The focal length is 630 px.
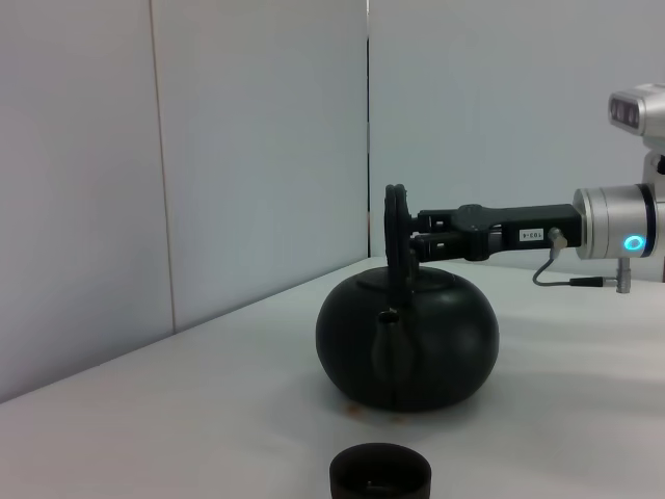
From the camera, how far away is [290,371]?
53.3 centimetres

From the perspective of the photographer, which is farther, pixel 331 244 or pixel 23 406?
pixel 331 244

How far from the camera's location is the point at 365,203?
94.8cm

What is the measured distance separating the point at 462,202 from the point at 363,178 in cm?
15.0

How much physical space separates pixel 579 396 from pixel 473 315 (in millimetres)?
111

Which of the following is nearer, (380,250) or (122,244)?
(122,244)

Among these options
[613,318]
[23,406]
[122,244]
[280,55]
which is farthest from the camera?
[280,55]

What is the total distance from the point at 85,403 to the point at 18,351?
7.8 cm

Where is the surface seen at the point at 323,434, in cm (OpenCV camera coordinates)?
(-0.1, 12.2, 42.4)

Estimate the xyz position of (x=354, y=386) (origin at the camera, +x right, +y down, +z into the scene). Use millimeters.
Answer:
(21, 94, 444)

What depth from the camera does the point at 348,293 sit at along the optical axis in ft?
1.503

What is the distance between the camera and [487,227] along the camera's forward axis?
438mm

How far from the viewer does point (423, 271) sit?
46.6 centimetres

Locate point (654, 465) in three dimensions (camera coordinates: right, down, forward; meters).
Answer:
(0.192, 0.125, 0.373)

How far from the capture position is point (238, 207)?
712 mm

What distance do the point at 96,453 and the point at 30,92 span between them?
280 millimetres

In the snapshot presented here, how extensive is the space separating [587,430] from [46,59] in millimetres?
482

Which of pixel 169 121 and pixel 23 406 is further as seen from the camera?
pixel 169 121

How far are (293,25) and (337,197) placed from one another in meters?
0.235

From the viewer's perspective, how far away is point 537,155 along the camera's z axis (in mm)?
825

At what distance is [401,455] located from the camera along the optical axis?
1.078ft

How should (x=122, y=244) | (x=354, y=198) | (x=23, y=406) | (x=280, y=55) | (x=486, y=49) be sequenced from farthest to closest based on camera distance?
1. (x=354, y=198)
2. (x=486, y=49)
3. (x=280, y=55)
4. (x=122, y=244)
5. (x=23, y=406)

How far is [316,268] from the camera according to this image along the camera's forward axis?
859 millimetres
